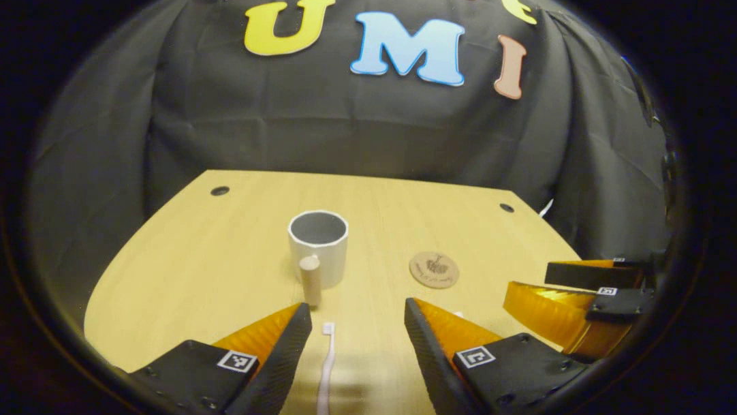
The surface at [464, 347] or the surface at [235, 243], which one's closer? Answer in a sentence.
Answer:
Weighing the surface at [235, 243] against the surface at [464, 347] for camera distance, the nearer is the surface at [464, 347].
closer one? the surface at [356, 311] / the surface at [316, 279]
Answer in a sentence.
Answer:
In the comparison between the surface at [356, 311] and the surface at [316, 279], the closer to the camera is the surface at [316, 279].
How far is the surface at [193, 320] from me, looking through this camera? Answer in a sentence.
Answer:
Looking through the camera, the surface at [193, 320] is about 19.7 centimeters away.
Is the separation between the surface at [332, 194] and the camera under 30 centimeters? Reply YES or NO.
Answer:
NO
